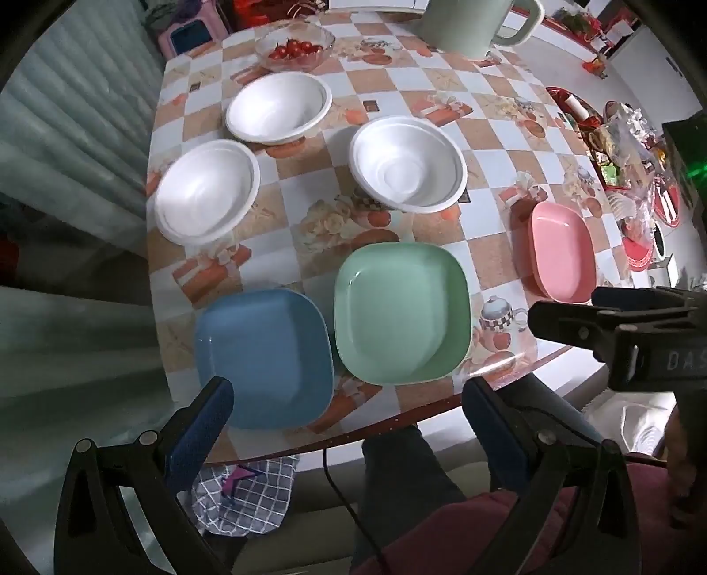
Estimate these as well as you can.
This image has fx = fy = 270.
If I drew a straight line from point <426, 88> to point <413, 262>, how long would it be in m? Answer in JSON.
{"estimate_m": 0.329}

Is point <156, 174> at less than 0.2 m from the camera? Answer in JSON.
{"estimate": false}

For this image, determine the depth of point <426, 88>. I need it in m. Answer in JSON.
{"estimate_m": 0.349}

Which of point <441, 259> or point <270, 526> is the shorter distance from the camera? Answer in JSON.
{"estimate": "point <441, 259>"}

Quick one: depth of point <413, 262> in m? Answer in JSON.
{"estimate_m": 0.305}

Work out how far point <509, 253> is from the camera's viewpoint. I need it in m. Answer in JSON.
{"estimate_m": 0.321}

depth from camera for point <436, 290>
I need it in m. Answer in JSON.
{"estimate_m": 0.305}

How far is point <156, 174> to point <441, 259> in m? Answer in JSON.
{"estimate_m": 0.453}

